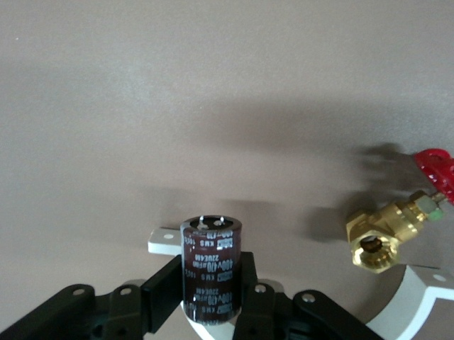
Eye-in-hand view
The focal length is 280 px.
What does the capacitor measure lengthwise in m? 0.051
how wide the capacitor is in m? 0.027
Camera-to-red-handled valve seen at column 435, row 162 range in m? 0.144
